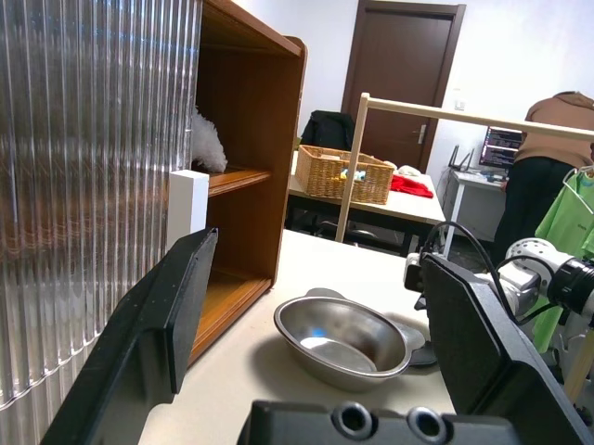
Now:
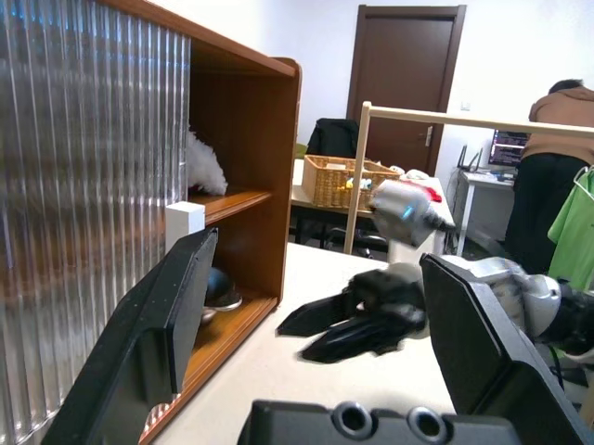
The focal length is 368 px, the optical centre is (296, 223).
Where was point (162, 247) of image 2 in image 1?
[164, 215]
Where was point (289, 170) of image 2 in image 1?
[289, 150]
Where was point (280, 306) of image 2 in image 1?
[274, 288]
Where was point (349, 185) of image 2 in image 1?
[343, 176]
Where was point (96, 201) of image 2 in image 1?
[103, 163]
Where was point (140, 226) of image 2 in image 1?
[144, 190]
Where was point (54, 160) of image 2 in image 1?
[63, 110]
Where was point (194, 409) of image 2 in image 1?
[187, 384]
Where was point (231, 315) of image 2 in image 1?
[225, 293]
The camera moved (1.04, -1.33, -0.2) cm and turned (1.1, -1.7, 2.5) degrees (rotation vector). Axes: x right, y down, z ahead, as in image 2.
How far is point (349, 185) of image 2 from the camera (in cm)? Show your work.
Same point in image 1: (343, 176)
Lens distortion: small
Corrected for the turn = (343, 176) rotated by (-1.1, 1.7, -2.5) degrees = (352, 181)
Shift in y = 181 - 185 = -4 px, too small to triangulate
Depth ≈ 113.6 cm
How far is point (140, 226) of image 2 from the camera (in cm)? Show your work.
Same point in image 1: (144, 190)
Lens distortion: small
Corrected for the turn = (144, 190) rotated by (-1.1, 1.7, -2.5) degrees = (156, 204)
Shift in y = 204 - 226 = -22 px
Pixels from centre = 204 - 223 = -19 px
Depth = (focal length · move down - pixels from centre · move ahead) / shift = (368 · (-1.33) - (-19) · (-0.2)) / (-22) = (-489.44 - 3.8) / (-22) = -493.24 / (-22) = 22.4 cm
